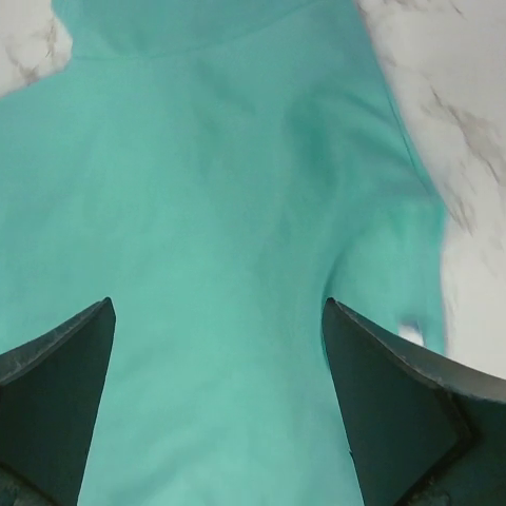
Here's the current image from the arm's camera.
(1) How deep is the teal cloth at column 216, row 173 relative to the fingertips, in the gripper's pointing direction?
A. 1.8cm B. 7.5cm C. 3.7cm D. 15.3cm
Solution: D.
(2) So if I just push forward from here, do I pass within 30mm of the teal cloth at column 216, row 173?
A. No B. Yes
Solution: A.
